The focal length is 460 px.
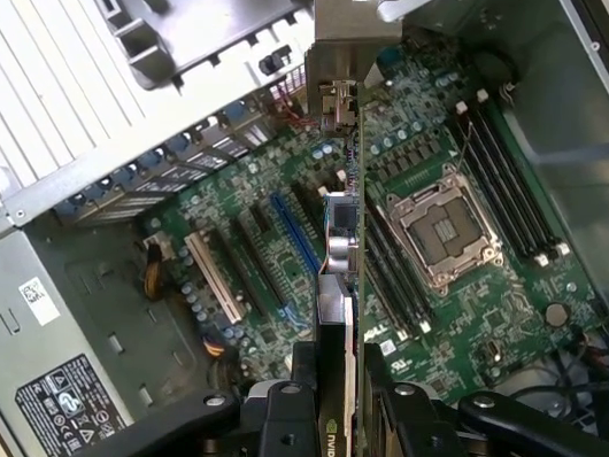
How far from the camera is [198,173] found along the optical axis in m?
0.366

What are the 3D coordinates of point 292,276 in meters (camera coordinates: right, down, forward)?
(-0.011, 0.042, 0.403)

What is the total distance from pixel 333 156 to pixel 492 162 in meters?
0.137

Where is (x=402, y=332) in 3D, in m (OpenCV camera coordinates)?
(0.087, 0.092, 0.403)

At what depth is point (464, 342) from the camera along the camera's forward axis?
1.328 ft

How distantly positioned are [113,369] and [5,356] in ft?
0.200

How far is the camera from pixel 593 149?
0.294 meters

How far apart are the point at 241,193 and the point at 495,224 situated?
22.3 centimetres

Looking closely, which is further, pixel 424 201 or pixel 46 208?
pixel 424 201

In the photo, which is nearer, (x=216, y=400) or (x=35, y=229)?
(x=216, y=400)

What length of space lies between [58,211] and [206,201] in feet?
0.442

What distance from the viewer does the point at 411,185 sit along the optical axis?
393 millimetres

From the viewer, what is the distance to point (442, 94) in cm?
38.6

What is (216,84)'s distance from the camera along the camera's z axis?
245 mm

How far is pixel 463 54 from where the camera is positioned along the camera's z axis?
383 millimetres

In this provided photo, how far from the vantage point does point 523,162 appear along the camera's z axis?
0.390 metres

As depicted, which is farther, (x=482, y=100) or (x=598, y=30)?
(x=482, y=100)
